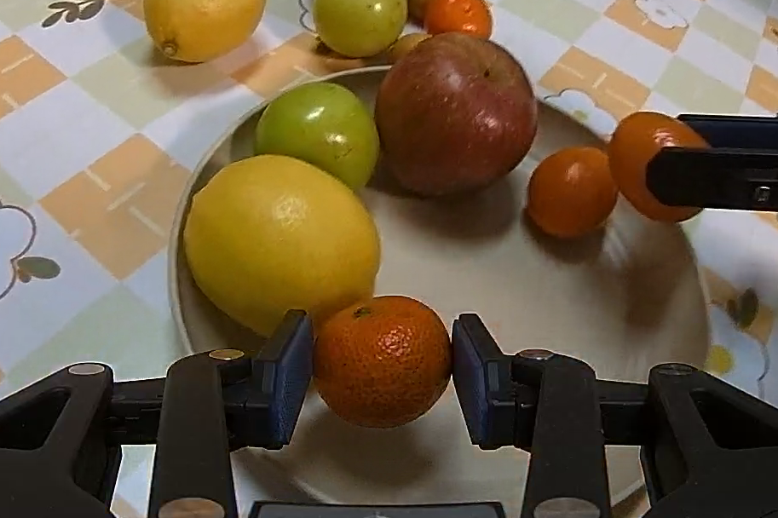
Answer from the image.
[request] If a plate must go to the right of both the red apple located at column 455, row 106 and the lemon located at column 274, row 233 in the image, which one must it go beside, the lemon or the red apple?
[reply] the red apple
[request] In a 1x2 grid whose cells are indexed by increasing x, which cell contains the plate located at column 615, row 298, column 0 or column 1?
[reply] column 1
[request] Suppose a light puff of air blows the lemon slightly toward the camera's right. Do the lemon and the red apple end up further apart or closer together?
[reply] closer together
